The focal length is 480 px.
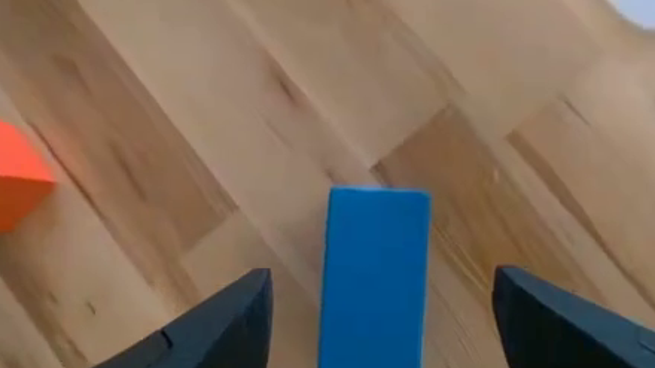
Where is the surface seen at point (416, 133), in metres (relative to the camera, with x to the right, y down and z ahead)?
(0.032, -0.018, 0.173)

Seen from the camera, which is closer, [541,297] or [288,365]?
[541,297]

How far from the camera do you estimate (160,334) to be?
0.07 m

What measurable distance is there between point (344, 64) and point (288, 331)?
0.10 metres

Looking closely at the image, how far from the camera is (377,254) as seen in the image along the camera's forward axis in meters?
0.14

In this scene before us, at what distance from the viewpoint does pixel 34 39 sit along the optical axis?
0.19 meters

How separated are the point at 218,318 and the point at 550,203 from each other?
13.0 centimetres

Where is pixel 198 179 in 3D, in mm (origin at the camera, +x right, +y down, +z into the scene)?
(-47, -1, 180)

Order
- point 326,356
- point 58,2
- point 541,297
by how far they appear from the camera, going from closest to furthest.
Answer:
point 541,297 → point 326,356 → point 58,2

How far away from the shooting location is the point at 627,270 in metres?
0.16

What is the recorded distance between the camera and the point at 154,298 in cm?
17.7

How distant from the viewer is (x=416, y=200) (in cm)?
14.0

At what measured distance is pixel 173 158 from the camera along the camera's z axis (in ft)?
0.59

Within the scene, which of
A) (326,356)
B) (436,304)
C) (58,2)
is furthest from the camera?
(58,2)

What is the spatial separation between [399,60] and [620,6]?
3.12 inches

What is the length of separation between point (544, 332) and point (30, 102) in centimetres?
19.6

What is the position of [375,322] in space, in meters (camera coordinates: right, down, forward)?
(0.014, 0.040, 0.137)

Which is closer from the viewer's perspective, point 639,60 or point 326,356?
point 326,356

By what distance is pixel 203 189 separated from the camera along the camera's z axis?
0.18 m

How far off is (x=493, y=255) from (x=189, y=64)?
0.13m

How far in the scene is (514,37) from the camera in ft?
0.56

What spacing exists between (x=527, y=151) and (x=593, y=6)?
5.7cm

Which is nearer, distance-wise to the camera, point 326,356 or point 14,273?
point 326,356
